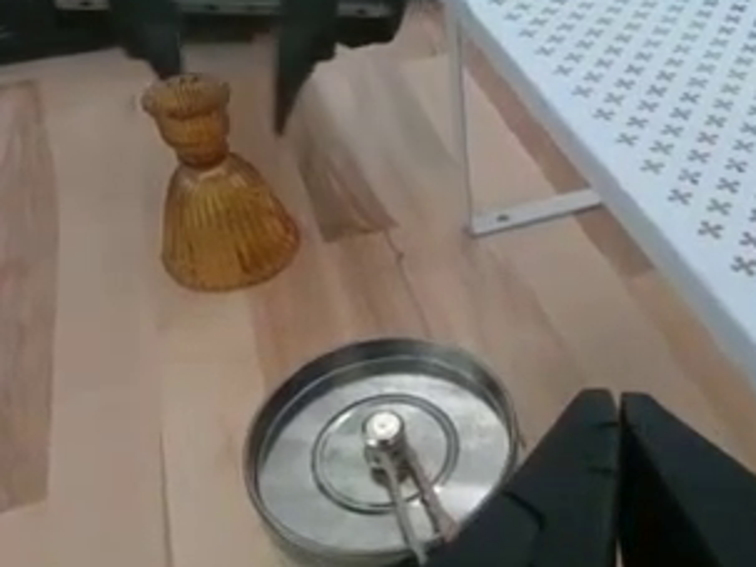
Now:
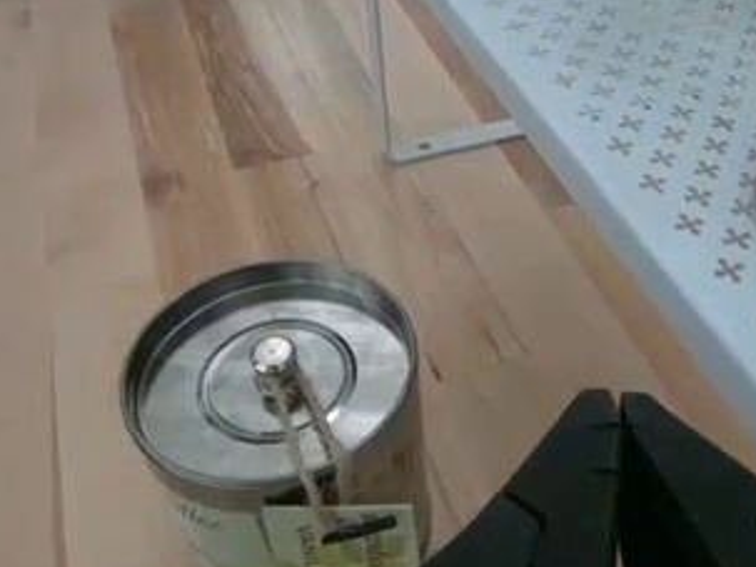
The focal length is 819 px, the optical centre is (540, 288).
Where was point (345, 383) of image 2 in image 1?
[449, 456]
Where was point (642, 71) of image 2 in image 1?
[726, 154]
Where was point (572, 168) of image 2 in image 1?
[665, 251]
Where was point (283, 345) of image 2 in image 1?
[392, 420]
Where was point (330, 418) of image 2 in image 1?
[437, 490]
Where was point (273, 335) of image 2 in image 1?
[381, 410]
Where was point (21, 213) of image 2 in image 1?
[131, 287]
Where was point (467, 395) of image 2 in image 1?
hidden
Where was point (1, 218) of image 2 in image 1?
[113, 292]
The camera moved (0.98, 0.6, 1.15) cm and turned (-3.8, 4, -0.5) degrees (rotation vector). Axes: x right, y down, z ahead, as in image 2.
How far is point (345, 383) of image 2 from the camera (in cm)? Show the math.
Match in image 1: (449, 456)
Lens distortion: small
With the camera's turn undone = (449, 456) rotated by (3.8, -4, 0.5) degrees = (391, 400)
Parallax in x = 391 − 345 = 46 px
Pixels from centre = 391 − 540 = -149 px
Depth = (focal length × move right − pixels from centre × move ahead) ÷ parallax = (819 × 0.98 − (-149) × 1.15) ÷ 46 = (802.62 − (-171.35)) ÷ 46 = 973.97 ÷ 46 = 21.2 cm
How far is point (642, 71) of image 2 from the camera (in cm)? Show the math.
Match in image 1: (726, 154)
Lens distortion: small
With the camera's turn undone = (726, 154) rotated by (3.8, -4, 0.5) degrees = (670, 101)
Parallax in y = 101 − 71 = 30 px
Pixels from centre = 101 − 288 = -187 px
Depth = (focal length × move down − pixels from centre × move ahead) ÷ parallax = (819 × 0.6 − (-187) × 1.15) ÷ 30 = (491.4 − (-215.05)) ÷ 30 = 706.45 ÷ 30 = 23.5 cm
